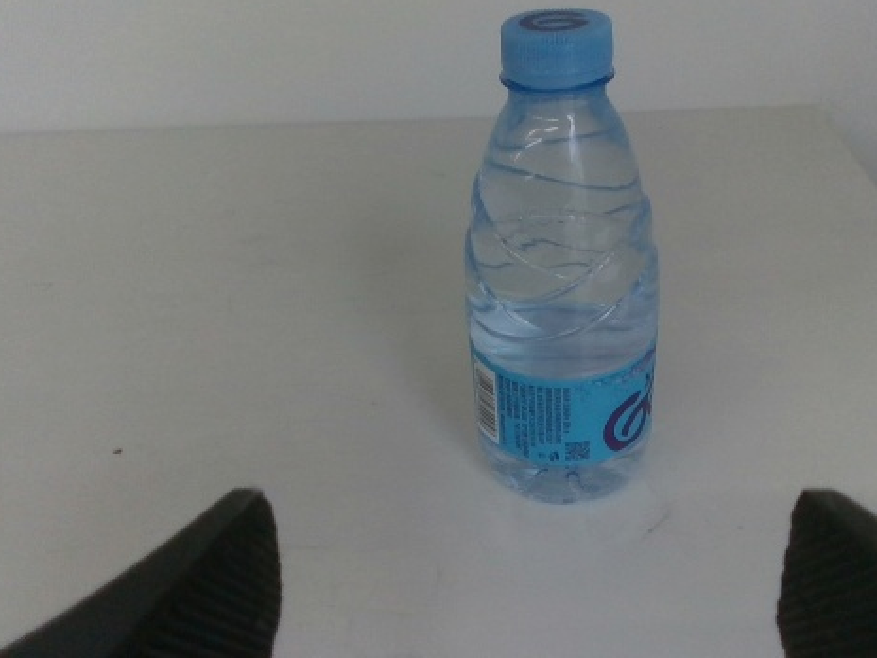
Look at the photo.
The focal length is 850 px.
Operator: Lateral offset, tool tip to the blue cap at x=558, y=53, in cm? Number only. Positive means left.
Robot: -1.1
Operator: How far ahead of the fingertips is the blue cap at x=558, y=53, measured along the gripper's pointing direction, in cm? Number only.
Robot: 13.5
